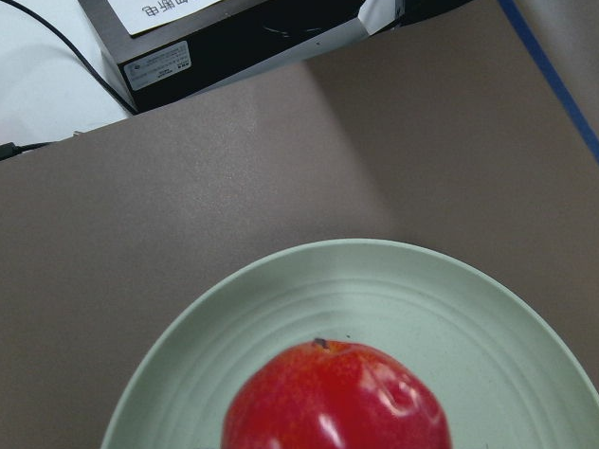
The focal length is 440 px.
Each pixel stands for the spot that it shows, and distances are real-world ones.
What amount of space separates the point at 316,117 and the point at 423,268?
0.372ft

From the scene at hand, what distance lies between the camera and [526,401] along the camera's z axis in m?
0.214

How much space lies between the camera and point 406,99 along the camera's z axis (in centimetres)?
28.1

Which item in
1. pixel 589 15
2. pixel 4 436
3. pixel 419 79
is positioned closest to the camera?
pixel 4 436

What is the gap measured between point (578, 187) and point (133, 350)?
27.7 cm

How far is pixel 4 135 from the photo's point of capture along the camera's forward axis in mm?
352

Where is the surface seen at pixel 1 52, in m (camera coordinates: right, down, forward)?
(-0.258, -0.149, 0.375)

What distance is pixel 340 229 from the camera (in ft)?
0.817

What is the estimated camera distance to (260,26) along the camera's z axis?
35.1cm

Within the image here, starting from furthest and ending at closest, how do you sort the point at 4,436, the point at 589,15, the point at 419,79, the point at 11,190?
the point at 589,15 > the point at 419,79 > the point at 11,190 > the point at 4,436

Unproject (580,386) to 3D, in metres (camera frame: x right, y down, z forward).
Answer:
(0.131, 0.076, 0.203)

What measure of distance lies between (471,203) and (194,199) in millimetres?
163

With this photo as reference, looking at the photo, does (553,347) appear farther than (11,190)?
No

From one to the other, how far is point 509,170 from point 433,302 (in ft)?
0.347

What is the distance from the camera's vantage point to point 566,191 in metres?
0.270

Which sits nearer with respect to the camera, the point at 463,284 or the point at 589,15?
the point at 463,284

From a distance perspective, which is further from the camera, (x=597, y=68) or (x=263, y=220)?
(x=597, y=68)

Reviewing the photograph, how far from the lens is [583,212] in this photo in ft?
0.873

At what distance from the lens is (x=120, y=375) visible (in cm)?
21.5

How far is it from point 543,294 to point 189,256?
200 mm

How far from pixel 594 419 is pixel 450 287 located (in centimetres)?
8.5

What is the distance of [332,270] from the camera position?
0.733ft

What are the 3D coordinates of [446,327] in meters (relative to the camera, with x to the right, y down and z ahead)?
(0.076, 0.053, 0.226)
